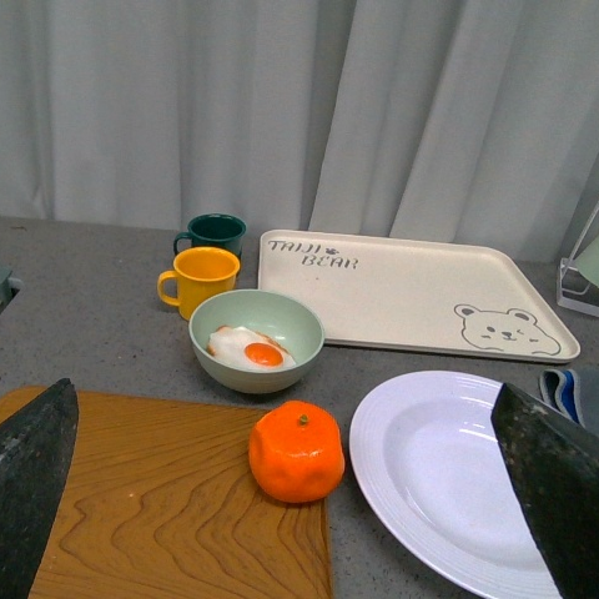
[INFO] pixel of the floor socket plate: Not in this picture
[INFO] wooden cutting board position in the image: 175,501
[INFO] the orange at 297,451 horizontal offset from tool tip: 35 mm right
